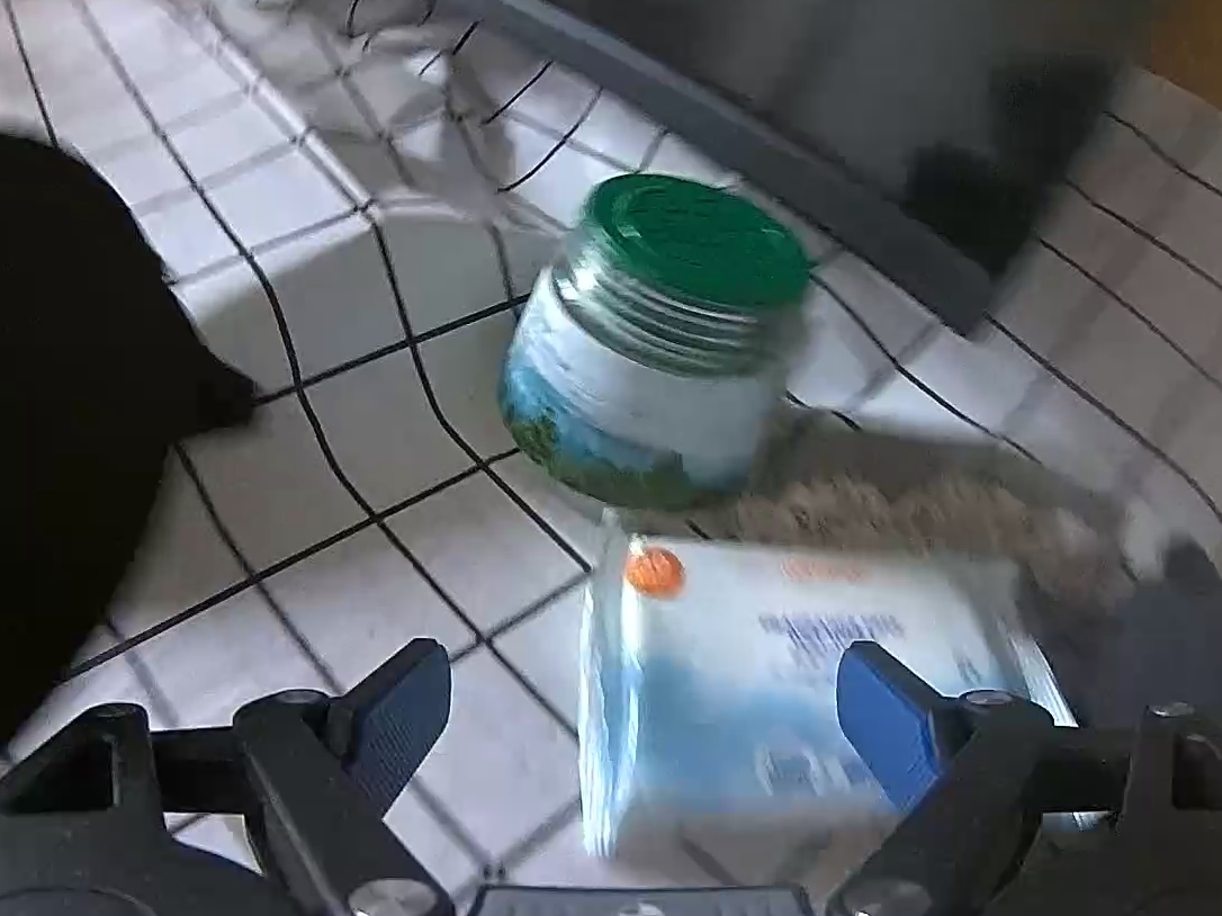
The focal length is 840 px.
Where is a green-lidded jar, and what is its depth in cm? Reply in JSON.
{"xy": [644, 365], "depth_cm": 20.8}
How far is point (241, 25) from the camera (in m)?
0.326
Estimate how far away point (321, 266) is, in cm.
23.5
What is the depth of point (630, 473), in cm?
22.3
